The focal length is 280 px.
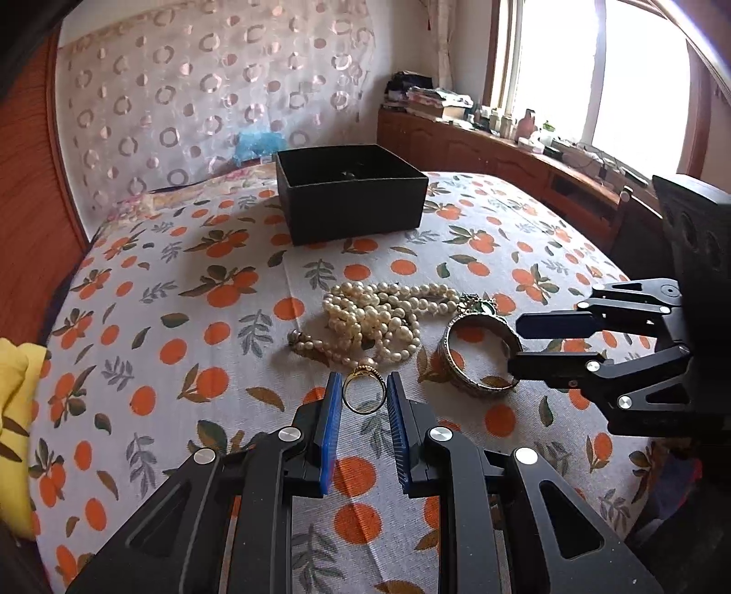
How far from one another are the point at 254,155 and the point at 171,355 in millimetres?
1944

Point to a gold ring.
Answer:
(363,386)

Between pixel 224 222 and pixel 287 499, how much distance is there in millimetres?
286

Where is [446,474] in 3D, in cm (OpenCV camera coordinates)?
(2.2, 4.4, 6.4)

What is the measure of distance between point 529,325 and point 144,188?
224.2cm

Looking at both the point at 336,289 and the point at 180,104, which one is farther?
the point at 180,104

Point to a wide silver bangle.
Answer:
(480,359)

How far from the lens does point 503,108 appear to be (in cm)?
145.0

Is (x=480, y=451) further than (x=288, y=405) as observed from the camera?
No

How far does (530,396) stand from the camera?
15.0 centimetres

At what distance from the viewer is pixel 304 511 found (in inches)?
4.04

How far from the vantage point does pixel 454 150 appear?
56.83 inches

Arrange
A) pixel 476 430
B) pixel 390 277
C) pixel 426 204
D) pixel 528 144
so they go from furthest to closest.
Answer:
pixel 528 144, pixel 426 204, pixel 390 277, pixel 476 430

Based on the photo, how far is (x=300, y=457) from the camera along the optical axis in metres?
0.07

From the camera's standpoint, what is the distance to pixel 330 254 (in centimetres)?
23.3

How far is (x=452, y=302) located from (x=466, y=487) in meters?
0.15

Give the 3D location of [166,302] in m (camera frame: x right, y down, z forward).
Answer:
(-0.158, -0.007, 0.183)

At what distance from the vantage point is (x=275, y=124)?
1.63 m

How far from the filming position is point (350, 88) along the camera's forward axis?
162.6 cm
